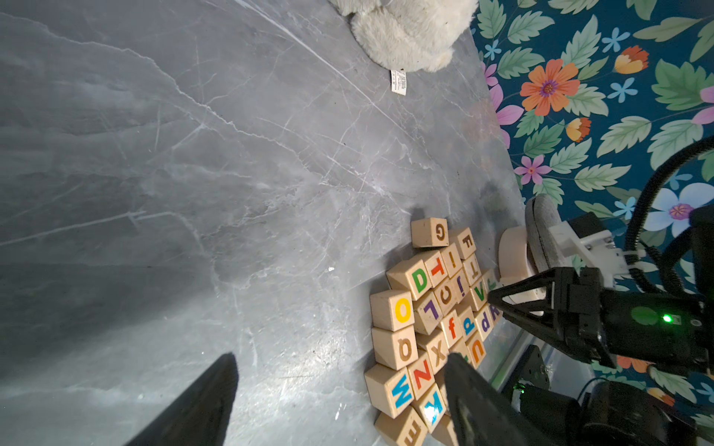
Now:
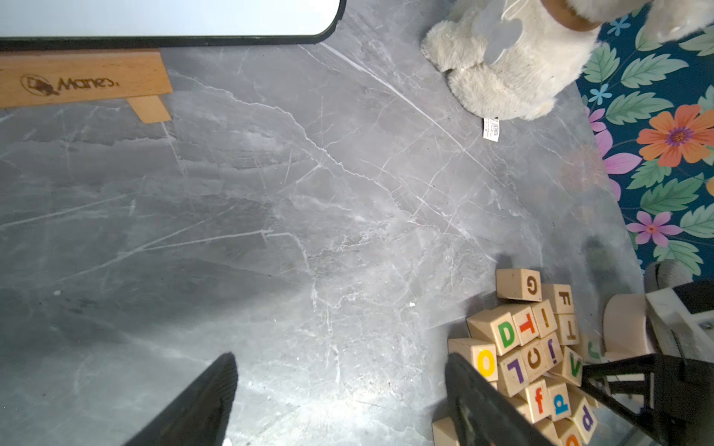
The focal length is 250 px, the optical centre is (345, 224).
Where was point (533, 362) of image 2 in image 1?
[445, 299]
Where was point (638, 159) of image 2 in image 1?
[521, 110]
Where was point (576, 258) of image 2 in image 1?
[477, 202]
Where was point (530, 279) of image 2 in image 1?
[438, 226]
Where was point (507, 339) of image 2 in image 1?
[420, 285]
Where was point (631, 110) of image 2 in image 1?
[515, 65]
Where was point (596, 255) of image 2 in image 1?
[492, 198]
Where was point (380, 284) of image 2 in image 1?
[294, 254]
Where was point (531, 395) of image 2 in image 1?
[445, 326]
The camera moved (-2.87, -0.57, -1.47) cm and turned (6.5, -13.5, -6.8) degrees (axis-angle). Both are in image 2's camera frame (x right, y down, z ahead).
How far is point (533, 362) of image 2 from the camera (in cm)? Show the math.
Same point in image 1: (445, 299)
Lens distortion: small, but non-square pixels can throw off triangulation
Depth by eye: about 24.2 cm
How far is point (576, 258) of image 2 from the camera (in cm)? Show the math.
Same point in image 1: (477, 202)
Lens distortion: small
With the camera's turn undone = (477, 202) rotated by (-6.5, 13.5, 6.8) degrees = (565, 252)
Parallax in x = 565 - 576 = -11 px
Pixels from centre = 565 - 345 = 220 px
Depth = (focal length * move right - pixels from centre * move ahead) / parallax = (250 * (-2.87) - 220 * (-1.47)) / (-11) = (-717.5 - (-323.4)) / (-11) = -394.1 / (-11) = 35.8 cm
